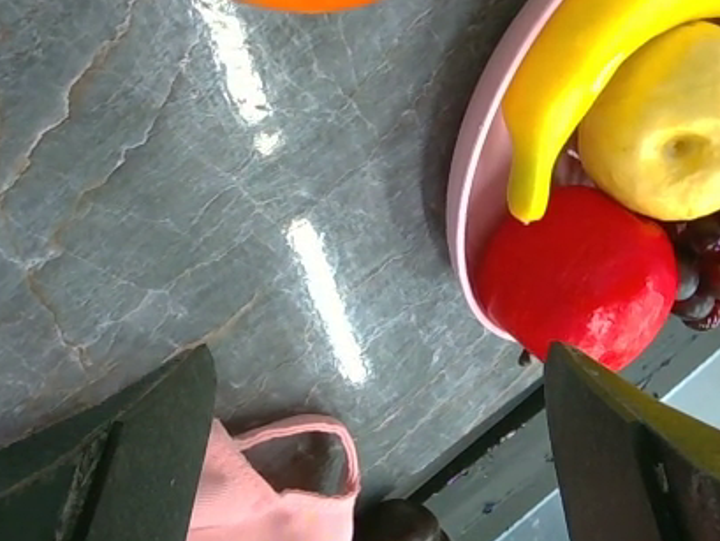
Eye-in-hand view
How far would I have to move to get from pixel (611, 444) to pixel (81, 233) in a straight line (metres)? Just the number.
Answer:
0.157
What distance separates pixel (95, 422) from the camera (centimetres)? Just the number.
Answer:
10.1
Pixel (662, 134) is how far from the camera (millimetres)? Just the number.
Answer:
238
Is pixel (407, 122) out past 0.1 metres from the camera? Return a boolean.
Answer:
True
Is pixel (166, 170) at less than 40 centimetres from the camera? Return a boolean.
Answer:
True
